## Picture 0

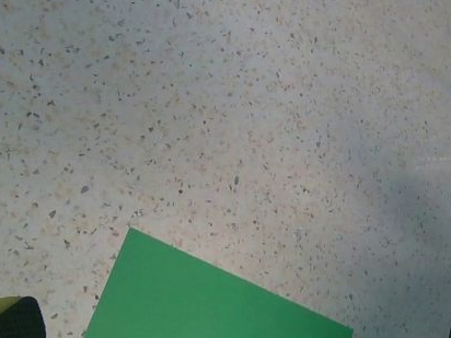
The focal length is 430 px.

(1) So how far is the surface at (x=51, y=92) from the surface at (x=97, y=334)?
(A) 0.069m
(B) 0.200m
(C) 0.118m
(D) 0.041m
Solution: C
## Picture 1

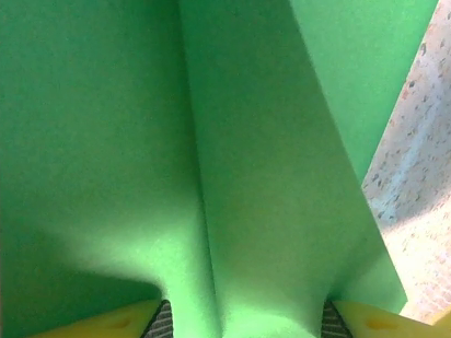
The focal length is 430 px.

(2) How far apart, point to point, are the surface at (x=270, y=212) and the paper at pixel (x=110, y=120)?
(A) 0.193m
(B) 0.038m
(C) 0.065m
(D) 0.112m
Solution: B
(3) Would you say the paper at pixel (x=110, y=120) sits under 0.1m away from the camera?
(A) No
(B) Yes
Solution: B
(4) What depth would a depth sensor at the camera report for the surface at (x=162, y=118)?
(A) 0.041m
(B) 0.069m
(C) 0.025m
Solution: B
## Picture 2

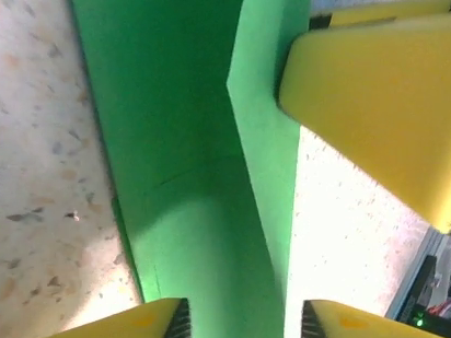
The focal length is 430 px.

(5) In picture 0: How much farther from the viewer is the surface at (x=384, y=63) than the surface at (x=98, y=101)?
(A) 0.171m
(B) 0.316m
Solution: A
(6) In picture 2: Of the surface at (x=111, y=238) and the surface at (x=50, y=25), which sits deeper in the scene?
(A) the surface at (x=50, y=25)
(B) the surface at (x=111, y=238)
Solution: B
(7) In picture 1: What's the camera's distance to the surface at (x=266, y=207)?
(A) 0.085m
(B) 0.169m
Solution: A
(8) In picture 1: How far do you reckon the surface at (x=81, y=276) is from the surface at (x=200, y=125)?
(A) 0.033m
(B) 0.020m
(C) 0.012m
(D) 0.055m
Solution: A
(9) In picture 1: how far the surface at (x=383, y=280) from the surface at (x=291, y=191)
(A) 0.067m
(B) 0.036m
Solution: B
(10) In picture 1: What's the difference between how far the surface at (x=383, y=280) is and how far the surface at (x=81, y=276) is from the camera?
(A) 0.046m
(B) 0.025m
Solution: B
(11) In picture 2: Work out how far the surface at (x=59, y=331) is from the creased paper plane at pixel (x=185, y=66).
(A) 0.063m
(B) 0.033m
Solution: A
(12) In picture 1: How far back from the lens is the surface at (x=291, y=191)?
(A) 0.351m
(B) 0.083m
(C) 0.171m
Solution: B
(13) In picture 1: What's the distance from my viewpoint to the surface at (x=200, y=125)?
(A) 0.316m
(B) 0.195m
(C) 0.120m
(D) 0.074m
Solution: D
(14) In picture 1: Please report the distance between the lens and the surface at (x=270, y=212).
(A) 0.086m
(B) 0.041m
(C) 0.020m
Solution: A
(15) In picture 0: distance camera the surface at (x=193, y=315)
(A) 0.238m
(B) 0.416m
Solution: A
